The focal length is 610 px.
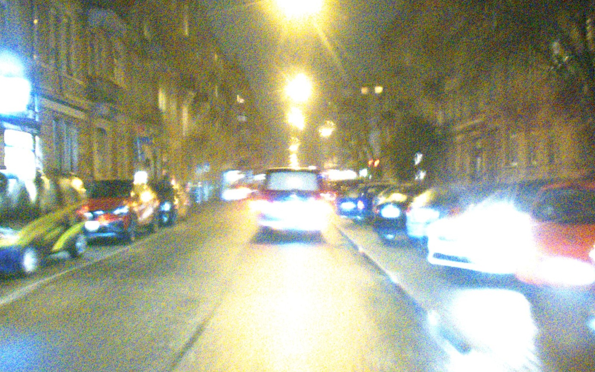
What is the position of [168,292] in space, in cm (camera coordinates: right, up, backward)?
(-183, -144, -875)

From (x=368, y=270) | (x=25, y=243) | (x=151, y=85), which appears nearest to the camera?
(x=25, y=243)

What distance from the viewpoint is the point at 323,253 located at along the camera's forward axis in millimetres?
13859

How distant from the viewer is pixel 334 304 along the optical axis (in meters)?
7.86

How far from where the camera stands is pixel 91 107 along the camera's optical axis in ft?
80.7

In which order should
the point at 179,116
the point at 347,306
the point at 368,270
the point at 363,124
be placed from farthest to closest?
the point at 363,124, the point at 179,116, the point at 368,270, the point at 347,306

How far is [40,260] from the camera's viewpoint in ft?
32.3

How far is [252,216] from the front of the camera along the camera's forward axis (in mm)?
16758

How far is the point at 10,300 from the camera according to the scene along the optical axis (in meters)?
8.12

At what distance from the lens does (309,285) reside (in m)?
9.31

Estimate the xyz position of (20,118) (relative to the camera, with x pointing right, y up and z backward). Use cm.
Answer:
(-809, 189, -1799)

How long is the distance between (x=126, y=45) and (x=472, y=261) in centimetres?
2445

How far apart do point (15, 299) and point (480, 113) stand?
3356 cm

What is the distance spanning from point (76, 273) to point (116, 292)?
2094mm

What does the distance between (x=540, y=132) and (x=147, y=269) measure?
77.4ft

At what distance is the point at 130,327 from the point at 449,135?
1622 inches

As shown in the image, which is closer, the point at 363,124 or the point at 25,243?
the point at 25,243

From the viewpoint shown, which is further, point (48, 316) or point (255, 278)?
point (255, 278)

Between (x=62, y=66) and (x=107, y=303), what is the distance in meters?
15.6

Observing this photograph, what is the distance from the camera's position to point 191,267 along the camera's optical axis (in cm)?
1133

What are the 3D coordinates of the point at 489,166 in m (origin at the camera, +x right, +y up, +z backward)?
(11.71, 1.14, -37.00)

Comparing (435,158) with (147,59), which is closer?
(147,59)

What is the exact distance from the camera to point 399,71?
197 ft
